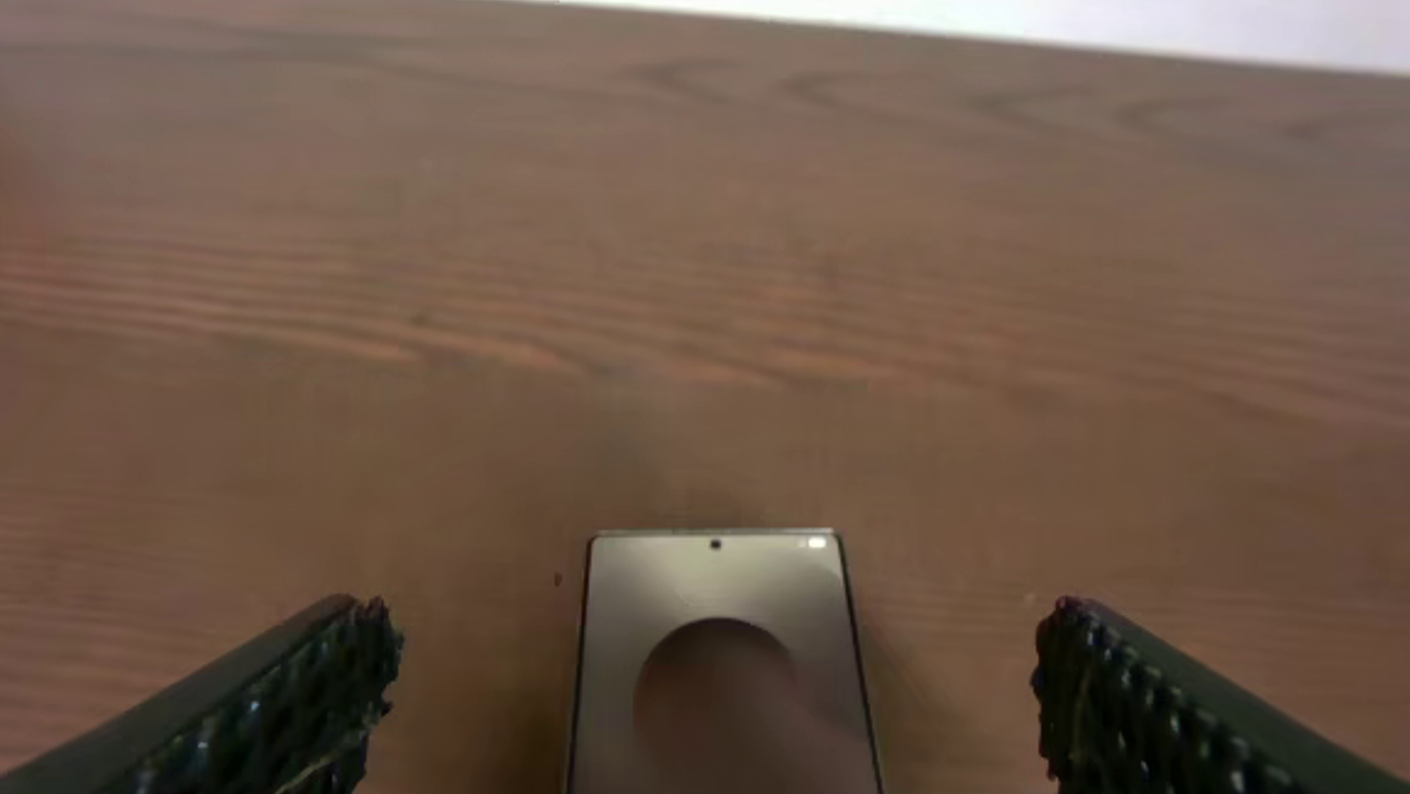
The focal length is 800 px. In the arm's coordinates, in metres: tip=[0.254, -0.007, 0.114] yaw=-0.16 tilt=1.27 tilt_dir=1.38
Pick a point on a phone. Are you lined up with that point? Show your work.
Phone: pixel (719, 714)
Going straight down, the gripper lands: below the picture
Gap right in the picture ≈ 0.010 m
Gap up in the picture ≈ 0.039 m
Picture right, in the arm's axes = (cos(yaw), sin(yaw)) = (cos(-0.16), sin(-0.16)) = (0.987, -0.159)
Picture up, in the arm's axes = (-sin(yaw), cos(yaw)) = (0.159, 0.987)
Move = gap right · picture right + gap up · picture up = 0.010 · (0.987, -0.159) + 0.039 · (0.159, 0.987) = (0.016, 0.037) m
Goal = tip + move = (0.254, -0.007) + (0.016, 0.037) = (0.270, 0.030) m
Length of the move = √(0.016² + 0.037²) = 0.040 m
Lined up (within 0.02 m)? 0.040 ≥ 0.02, so no
